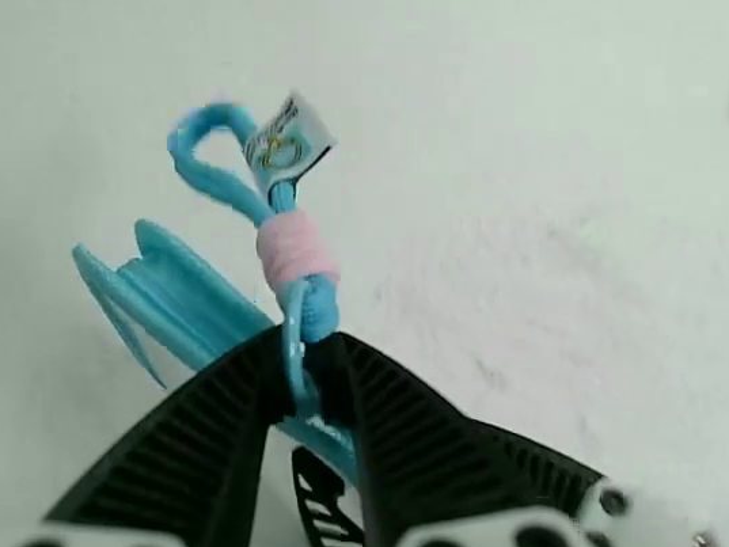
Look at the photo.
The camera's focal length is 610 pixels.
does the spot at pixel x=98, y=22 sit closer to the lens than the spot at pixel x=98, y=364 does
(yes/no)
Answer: no
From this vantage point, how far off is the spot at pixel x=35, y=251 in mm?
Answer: 359
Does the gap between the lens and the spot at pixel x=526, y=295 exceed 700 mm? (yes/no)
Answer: no
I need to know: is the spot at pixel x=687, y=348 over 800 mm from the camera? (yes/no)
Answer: no
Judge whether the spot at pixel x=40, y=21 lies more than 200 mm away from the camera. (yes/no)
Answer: yes
